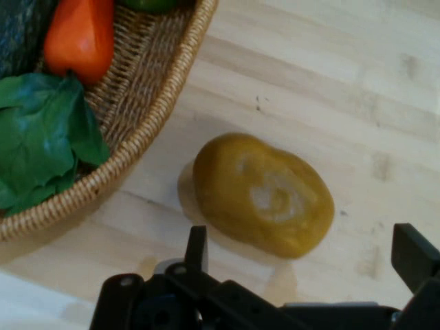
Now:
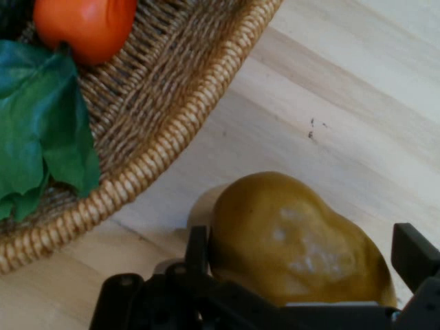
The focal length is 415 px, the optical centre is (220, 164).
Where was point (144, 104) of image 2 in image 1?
[132, 106]
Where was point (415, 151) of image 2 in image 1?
[337, 106]
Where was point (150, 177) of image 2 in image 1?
[149, 135]
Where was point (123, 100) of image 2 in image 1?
[116, 106]
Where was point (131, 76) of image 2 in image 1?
[119, 88]
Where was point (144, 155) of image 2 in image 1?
[142, 123]
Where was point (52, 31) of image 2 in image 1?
[60, 63]
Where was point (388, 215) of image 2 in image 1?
[325, 155]
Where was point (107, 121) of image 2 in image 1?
[108, 122]
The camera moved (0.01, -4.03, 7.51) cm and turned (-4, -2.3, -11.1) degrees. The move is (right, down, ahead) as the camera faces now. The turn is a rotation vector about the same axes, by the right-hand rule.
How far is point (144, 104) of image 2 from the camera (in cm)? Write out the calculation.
Match in image 1: (132, 106)
Lens distortion: small
With the camera's turn undone = (132, 106) rotated by (4, 2.3, 11.1) degrees = (164, 62)
Shift in y = 62 - 104 = -42 px
Pixels from centre = 62 - 164 = -102 px
Depth = (focal length · move down - pixels from centre · move ahead) / shift = (415 · (-4.03) - (-102) · 7.51) / (-42) = (-1672.45 - (-766.02)) / (-42) = -906.43 / (-42) = 21.6 cm
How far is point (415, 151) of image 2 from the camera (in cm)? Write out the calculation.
Match in image 1: (337, 106)
Lens distortion: small
With the camera's turn undone = (337, 106) rotated by (4, 2.3, 11.1) degrees = (369, 101)
Shift in y = 101 - 151 = -50 px
Pixels from centre = 101 - 164 = -63 px
Depth = (focal length · move down - pixels from centre · move ahead) / shift = (415 · (-4.03) - (-63) · 7.51) / (-50) = (-1672.45 - (-473.13)) / (-50) = -1199.32 / (-50) = 24.0 cm
